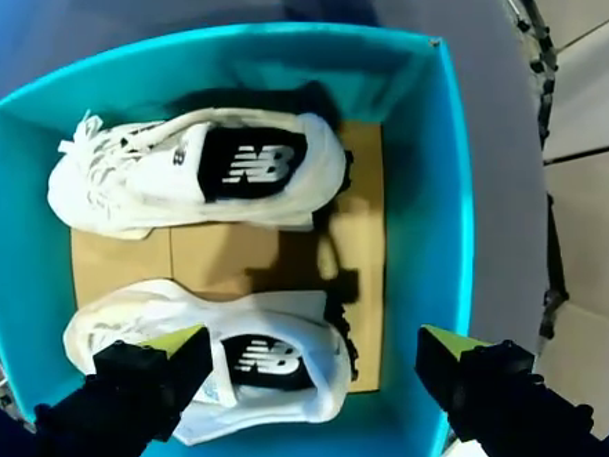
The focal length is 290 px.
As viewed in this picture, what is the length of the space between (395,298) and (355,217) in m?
0.09

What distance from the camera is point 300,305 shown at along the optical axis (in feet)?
0.80

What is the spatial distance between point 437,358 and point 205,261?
9.22 inches

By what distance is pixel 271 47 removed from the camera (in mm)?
151

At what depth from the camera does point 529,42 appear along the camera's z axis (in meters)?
1.07

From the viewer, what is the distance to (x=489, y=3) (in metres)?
0.28

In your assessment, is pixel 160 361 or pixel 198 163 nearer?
pixel 160 361

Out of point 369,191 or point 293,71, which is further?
point 369,191

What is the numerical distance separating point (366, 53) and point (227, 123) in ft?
0.35

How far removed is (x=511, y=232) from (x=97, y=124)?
445 mm

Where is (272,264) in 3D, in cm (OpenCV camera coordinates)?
(-3.0, 3.4, 27.3)

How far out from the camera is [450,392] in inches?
2.76

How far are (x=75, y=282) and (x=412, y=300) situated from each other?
0.36 metres

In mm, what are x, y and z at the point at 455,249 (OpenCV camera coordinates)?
(83, 12, 147)

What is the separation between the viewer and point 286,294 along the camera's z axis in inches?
10.11

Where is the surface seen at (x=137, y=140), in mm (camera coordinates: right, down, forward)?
(-121, -62, 179)

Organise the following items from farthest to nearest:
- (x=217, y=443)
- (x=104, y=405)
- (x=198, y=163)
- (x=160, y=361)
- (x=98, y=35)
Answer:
(x=98, y=35)
(x=217, y=443)
(x=198, y=163)
(x=160, y=361)
(x=104, y=405)

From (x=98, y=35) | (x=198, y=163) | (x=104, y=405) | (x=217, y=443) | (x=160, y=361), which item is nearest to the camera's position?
(x=104, y=405)

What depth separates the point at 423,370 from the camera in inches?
3.68

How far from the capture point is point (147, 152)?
17.8 cm

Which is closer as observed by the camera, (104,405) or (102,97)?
(104,405)

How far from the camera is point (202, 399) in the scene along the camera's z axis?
6.71 inches

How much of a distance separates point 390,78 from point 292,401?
233mm
